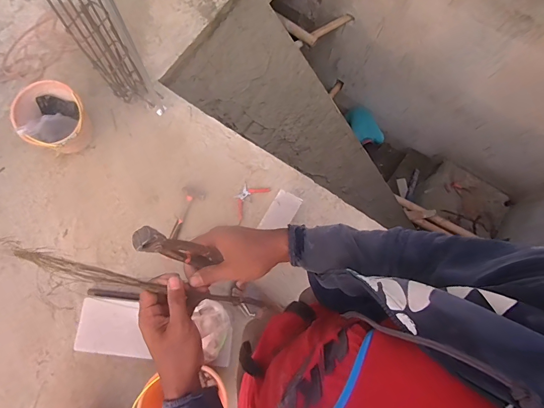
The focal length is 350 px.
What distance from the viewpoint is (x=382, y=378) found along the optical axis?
11.32 inches

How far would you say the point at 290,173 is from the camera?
1.676 metres

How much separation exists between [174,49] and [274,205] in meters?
1.049

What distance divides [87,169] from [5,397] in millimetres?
1026

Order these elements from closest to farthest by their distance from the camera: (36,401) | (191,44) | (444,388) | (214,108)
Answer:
(444,388)
(36,401)
(191,44)
(214,108)

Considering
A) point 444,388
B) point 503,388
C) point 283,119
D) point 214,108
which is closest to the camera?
point 503,388

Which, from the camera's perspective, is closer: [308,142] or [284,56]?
[284,56]

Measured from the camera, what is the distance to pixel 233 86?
2.126m

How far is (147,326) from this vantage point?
442mm

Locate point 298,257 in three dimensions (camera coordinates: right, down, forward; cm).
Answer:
(3.5, 7.2, 48.1)

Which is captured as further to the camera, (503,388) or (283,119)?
(283,119)

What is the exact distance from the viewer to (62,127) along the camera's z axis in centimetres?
155.3

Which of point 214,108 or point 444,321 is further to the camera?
point 214,108

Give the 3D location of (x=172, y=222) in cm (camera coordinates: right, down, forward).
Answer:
(-46.7, 8.6, 162.2)

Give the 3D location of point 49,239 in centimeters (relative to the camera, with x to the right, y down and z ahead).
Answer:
(-101.1, 15.9, 153.0)

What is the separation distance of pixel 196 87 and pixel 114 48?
550 millimetres

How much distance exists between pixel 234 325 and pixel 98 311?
1.928 ft

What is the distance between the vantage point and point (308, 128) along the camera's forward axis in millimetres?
2600

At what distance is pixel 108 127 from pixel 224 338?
3.743ft

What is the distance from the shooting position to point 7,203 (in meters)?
1.583

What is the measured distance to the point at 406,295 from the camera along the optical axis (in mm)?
326

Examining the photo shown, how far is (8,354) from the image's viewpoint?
1.438 meters

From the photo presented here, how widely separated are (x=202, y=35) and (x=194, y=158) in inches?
28.19
